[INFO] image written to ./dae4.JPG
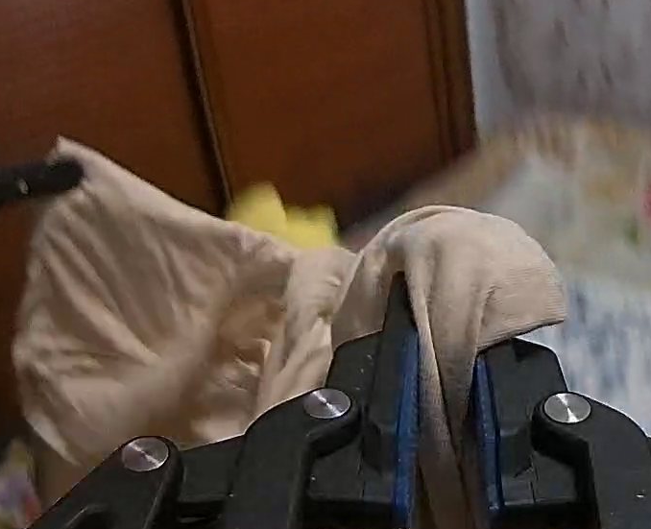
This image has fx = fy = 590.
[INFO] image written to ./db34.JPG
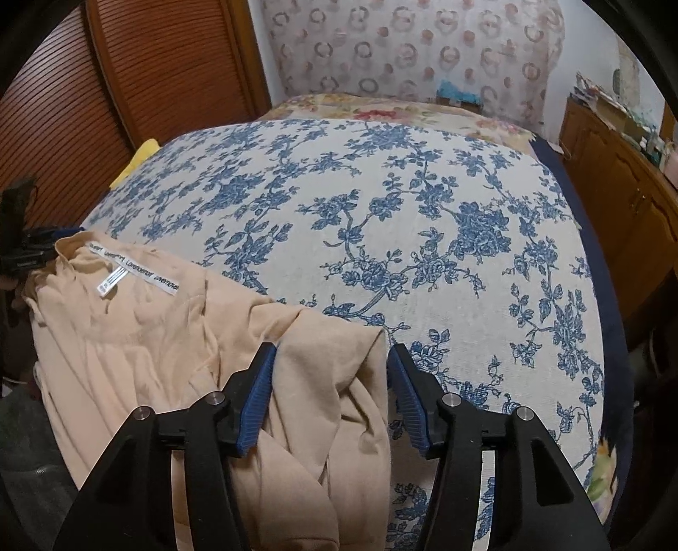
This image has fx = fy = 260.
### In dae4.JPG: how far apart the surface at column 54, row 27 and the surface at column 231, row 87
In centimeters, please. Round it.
37

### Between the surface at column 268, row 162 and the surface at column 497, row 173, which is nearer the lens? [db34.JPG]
surface at column 497, row 173

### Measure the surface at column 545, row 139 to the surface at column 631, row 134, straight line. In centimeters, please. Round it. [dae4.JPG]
26

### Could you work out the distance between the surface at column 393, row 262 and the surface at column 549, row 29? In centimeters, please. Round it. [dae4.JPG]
236

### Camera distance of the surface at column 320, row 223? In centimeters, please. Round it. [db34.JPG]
19

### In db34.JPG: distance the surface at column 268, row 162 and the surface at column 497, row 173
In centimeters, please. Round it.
25

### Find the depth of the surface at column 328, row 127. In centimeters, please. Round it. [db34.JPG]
31

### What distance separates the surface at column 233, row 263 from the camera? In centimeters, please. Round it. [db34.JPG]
18

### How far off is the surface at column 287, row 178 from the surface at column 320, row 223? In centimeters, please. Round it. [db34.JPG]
8

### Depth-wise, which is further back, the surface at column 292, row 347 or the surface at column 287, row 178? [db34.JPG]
surface at column 287, row 178

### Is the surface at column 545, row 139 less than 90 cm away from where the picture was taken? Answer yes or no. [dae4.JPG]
no

